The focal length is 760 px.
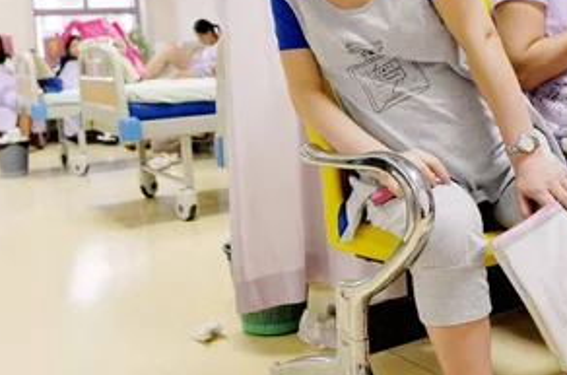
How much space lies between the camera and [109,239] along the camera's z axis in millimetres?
3419

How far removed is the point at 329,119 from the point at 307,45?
15cm

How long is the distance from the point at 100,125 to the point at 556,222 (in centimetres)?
355

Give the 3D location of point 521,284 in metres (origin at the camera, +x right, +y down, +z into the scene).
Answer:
(0.35, 0.14, 1.10)

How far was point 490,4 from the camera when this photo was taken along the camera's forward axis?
158 cm

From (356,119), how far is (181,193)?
2.46m

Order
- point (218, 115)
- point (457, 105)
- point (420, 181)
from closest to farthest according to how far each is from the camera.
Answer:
point (420, 181) → point (457, 105) → point (218, 115)

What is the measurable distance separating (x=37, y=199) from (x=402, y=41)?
147 inches

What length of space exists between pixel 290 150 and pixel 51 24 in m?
7.09

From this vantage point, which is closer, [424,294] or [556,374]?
[424,294]

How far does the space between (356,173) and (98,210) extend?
2989 millimetres

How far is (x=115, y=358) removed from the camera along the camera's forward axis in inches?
80.0

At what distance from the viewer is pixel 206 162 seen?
5.84 metres

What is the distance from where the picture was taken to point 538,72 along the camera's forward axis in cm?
149

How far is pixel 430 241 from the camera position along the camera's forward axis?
45.2 inches

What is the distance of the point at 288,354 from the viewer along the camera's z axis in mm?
1941

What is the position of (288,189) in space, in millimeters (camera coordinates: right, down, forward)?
(14, 4, 1956)

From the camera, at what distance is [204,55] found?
5.85 metres

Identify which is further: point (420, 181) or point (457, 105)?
point (457, 105)

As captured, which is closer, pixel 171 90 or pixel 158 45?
pixel 171 90

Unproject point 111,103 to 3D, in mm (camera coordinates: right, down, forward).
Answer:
(-893, -442, 4103)

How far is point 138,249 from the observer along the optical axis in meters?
3.22

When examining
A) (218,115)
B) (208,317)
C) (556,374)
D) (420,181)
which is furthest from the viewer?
(218,115)
